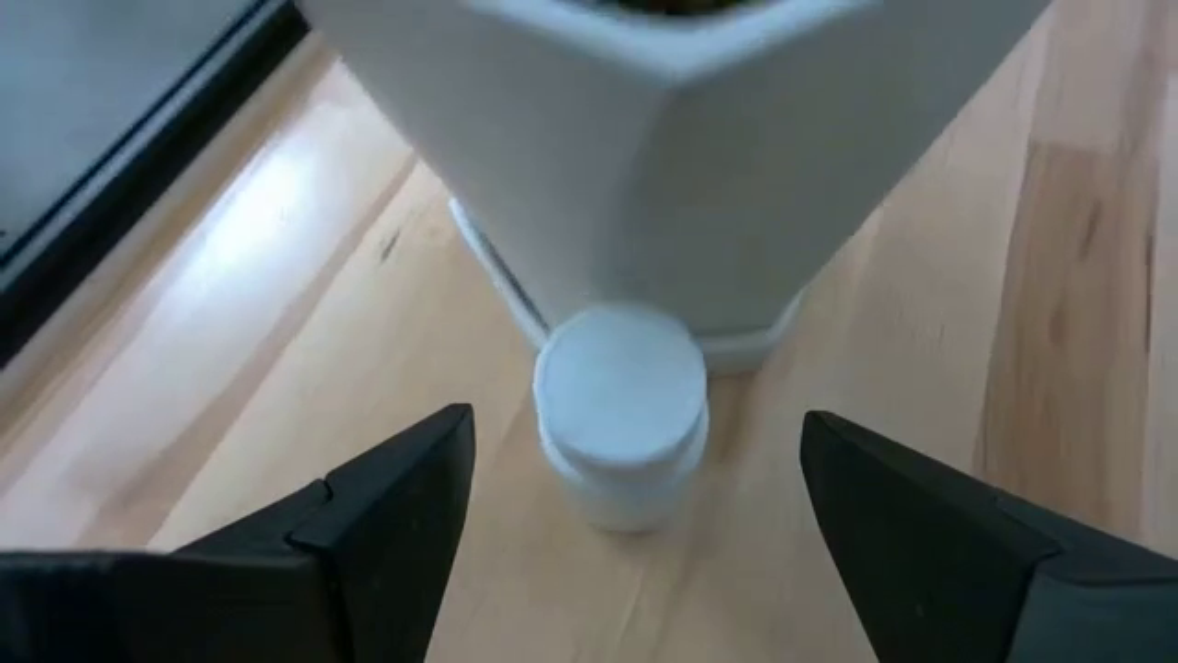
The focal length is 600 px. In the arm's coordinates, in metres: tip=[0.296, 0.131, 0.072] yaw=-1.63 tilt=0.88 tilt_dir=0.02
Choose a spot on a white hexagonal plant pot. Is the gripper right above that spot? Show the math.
White hexagonal plant pot: at (681, 166)
Spot straight below the gripper: (648, 453)
Gap right in the image: about 0.006 m
Gap up in the image: about 0.027 m
Image right, in the arm's axes = (cos(yaw), sin(yaw)) = (cos(-1.63), sin(-1.63)) = (-0.059, -0.998)
Image up, in the arm's axes = (-sin(yaw), cos(yaw)) = (0.998, -0.059)
Move = gap right * image right + gap up * image up = 0.006 * (-0.059, -0.998) + 0.027 * (0.998, -0.059) = (0.027, -0.008) m
New position = tip + move = (0.296, 0.131) + (0.027, -0.008) = (0.323, 0.123) m
Distance to move = sqrt(0.027^2 + (-0.008)^2) = 0.028 m
Lined up (within 0.02 m)? 0.028 >= 0.02, so no
